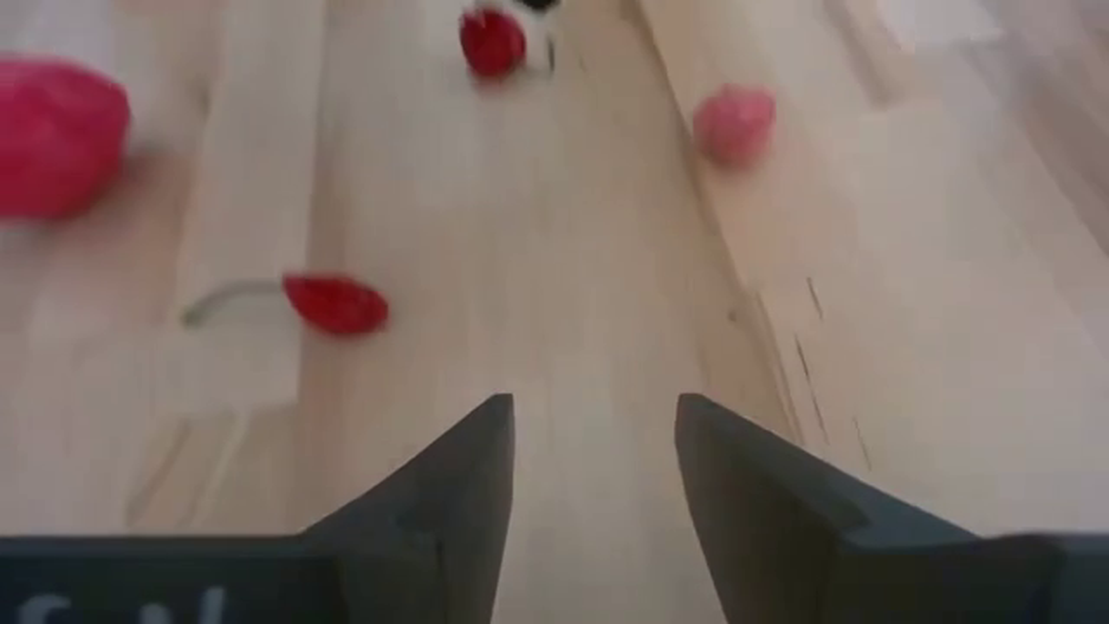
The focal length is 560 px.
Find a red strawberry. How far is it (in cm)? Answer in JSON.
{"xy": [491, 33], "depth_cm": 21.3}
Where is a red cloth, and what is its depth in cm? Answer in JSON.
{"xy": [63, 104], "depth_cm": 18.3}
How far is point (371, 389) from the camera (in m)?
0.166
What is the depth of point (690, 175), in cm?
19.5
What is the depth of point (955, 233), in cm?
17.8
